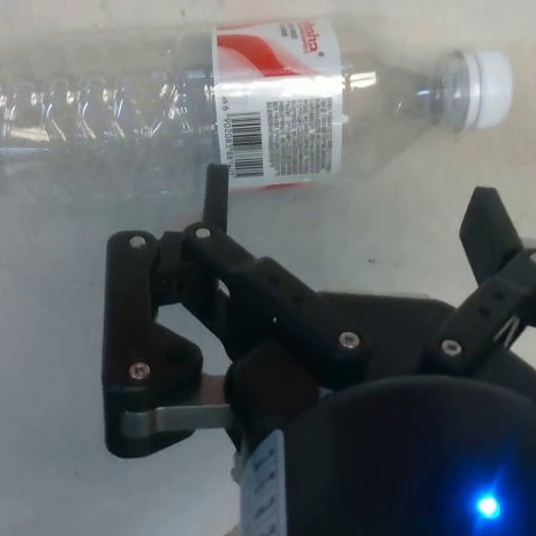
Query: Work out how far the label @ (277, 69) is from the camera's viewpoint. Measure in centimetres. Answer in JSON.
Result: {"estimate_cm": 26}
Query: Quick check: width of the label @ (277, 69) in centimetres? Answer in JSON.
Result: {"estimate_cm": 5}
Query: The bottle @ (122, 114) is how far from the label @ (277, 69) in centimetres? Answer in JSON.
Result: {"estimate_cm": 10}
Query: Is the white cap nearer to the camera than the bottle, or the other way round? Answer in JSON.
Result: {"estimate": "white cap"}
